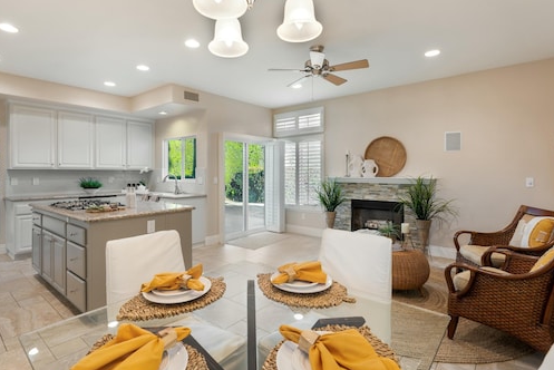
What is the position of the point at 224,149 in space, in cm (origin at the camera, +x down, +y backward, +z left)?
(-66, -539, 98)

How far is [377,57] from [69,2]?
3306 mm

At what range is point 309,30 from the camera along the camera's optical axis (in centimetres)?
176

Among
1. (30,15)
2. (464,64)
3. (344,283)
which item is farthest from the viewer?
(464,64)

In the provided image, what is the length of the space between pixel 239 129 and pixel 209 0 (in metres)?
4.41

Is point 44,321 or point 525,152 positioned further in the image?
point 525,152

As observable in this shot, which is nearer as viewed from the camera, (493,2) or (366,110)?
(493,2)

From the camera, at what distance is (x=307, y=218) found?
6.19 metres

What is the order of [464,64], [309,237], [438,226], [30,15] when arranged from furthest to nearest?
[309,237] > [438,226] > [464,64] > [30,15]

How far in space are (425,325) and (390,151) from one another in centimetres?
418

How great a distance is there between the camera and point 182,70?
4057 millimetres

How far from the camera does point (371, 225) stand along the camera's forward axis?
5.14m

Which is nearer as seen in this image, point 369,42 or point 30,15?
point 30,15

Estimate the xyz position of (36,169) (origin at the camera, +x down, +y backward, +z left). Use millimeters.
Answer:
(-266, -4884, 4160)

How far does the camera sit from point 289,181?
6.40m

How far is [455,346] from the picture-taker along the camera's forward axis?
2.32m

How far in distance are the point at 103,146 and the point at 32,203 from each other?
4.96ft

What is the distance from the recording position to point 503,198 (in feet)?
13.9

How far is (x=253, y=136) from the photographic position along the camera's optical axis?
5.90 meters

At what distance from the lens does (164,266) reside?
1880mm

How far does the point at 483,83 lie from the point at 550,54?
0.72m

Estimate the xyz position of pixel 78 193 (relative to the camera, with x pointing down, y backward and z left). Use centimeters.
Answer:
(14, -524, 364)

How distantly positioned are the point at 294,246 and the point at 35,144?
463 cm
